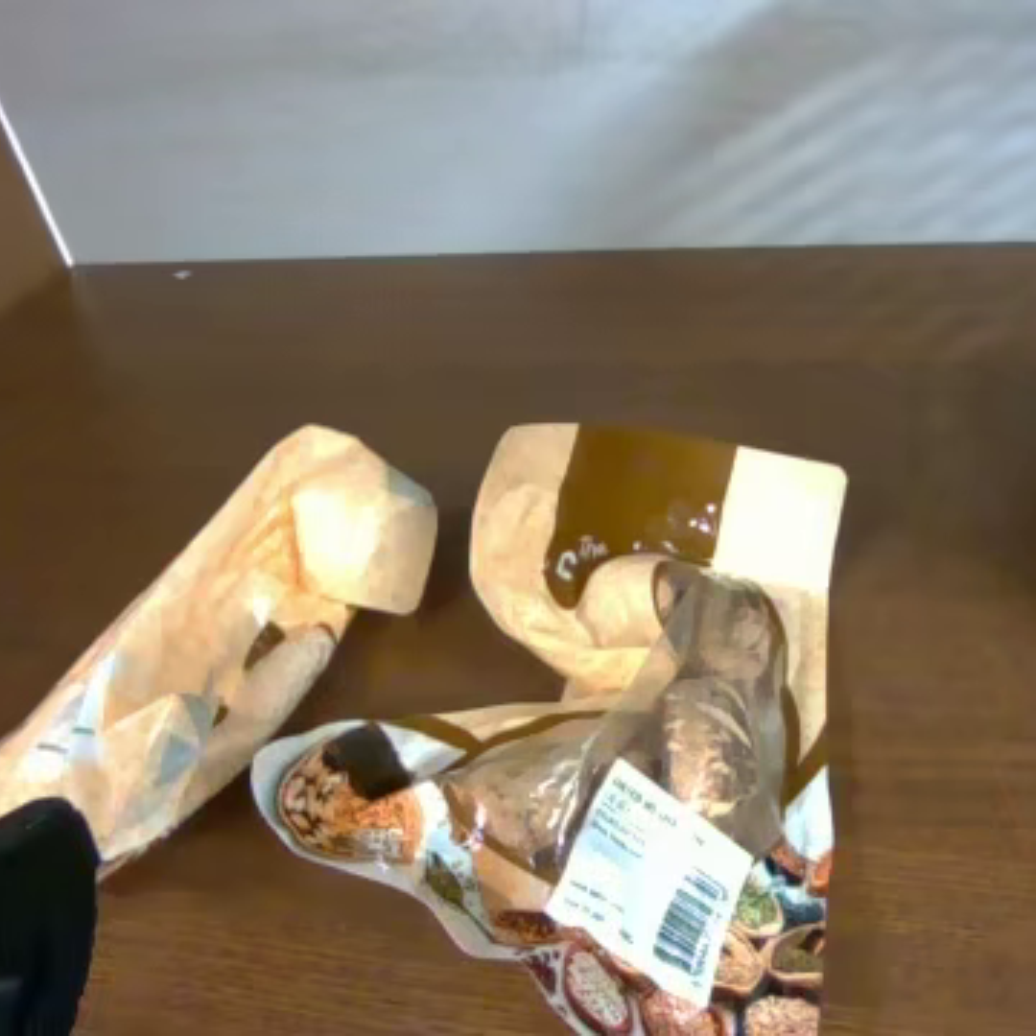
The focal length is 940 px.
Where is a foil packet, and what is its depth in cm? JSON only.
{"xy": [145, 732], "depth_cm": 24.5}
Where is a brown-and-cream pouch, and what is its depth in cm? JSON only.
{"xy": [600, 824], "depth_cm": 21.9}
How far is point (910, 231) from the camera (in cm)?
58.3
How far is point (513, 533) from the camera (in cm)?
31.1
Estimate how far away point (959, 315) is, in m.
0.504
